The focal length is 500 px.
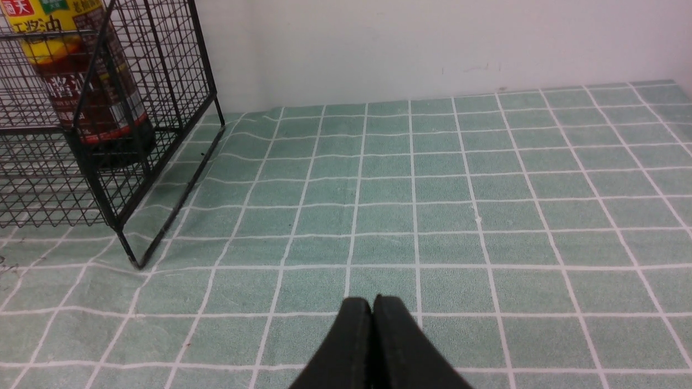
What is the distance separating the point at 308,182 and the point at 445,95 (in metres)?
0.209

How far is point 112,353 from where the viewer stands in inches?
12.32

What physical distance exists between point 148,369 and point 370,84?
37.8cm

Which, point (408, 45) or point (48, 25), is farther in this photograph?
point (408, 45)

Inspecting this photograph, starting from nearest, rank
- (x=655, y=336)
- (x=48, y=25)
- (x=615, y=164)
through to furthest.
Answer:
(x=655, y=336) → (x=48, y=25) → (x=615, y=164)

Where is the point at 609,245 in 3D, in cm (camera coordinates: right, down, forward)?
(18.2, 3.5, 34.4)

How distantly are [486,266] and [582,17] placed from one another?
0.323 meters

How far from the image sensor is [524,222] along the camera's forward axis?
1.229ft

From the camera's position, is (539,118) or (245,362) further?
(539,118)

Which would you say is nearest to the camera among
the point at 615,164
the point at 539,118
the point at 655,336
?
the point at 655,336

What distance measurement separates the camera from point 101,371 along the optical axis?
0.989ft

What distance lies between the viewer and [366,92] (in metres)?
0.571

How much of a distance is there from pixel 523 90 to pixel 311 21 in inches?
9.60

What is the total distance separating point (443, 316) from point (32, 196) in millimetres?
414

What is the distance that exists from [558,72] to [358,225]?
0.315m

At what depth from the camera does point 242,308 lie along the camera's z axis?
33.2 cm

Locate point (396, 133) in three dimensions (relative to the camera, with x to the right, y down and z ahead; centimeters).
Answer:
(5.2, -6.2, 51.5)

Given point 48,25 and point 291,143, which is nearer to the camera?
point 48,25

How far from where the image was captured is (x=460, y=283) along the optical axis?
33.1 centimetres

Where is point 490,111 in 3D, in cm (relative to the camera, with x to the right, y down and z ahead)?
(15.2, -8.8, 52.9)

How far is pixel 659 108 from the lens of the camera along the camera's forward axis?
1.612 feet

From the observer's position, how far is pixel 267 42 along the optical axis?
53.9 cm

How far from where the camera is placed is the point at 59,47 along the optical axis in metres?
0.360
